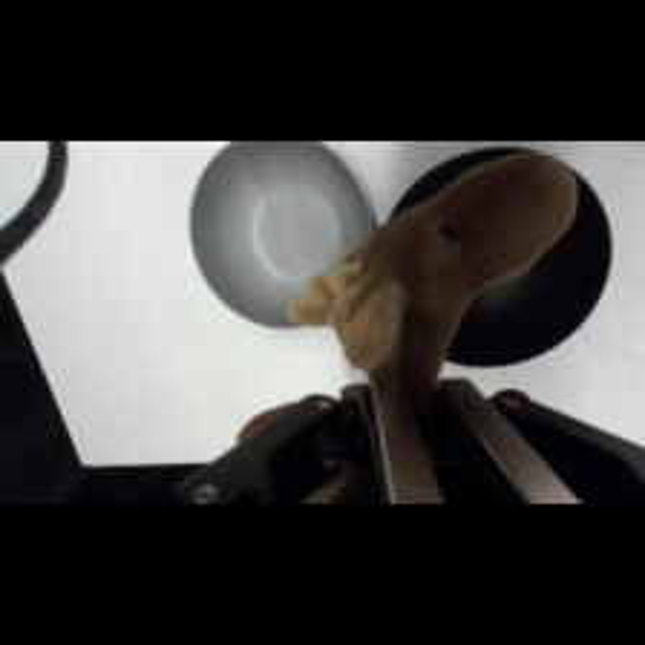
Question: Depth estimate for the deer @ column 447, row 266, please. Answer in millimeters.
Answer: ~113 millimeters

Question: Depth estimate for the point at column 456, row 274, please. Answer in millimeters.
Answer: ~113 millimeters

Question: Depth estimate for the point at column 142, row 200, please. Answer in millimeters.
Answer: ~399 millimeters

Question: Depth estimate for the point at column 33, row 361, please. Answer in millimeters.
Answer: ~575 millimeters

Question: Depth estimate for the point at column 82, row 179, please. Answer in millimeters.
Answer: ~409 millimeters

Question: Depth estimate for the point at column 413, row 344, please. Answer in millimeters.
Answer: ~116 millimeters

